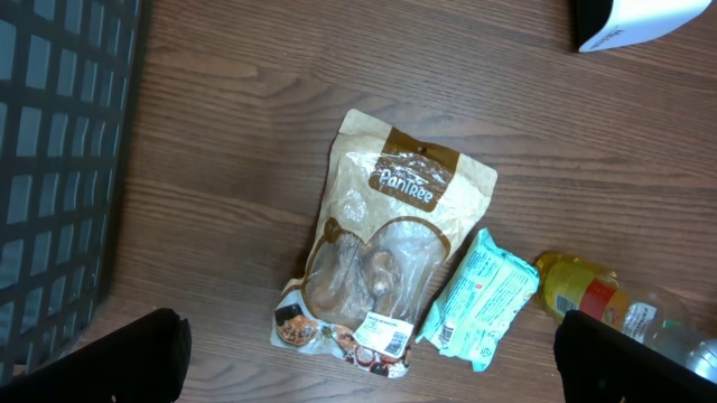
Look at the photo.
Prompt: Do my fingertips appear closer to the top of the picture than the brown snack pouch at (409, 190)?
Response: no

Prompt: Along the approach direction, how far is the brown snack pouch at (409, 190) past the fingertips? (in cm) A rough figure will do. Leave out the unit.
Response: 24

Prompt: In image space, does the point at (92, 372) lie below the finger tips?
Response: yes

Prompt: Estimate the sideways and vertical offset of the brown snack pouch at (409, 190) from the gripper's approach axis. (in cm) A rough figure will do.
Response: right by 5, then down by 7

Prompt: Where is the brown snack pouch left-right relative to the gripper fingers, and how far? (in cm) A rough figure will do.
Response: right by 5

